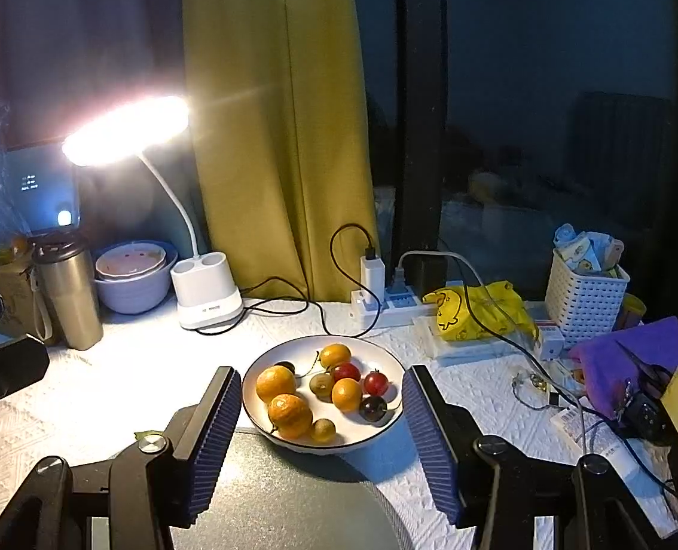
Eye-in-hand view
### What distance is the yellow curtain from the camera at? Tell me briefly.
About 42.7 centimetres.

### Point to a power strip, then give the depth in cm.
(391, 301), 52.8 centimetres

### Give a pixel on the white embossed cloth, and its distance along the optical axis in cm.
(46, 424), 30.2 centimetres

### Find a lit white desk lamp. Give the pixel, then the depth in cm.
(130, 128), 32.7 centimetres

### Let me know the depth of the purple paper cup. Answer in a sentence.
No purple paper cup in view, so I can't say.

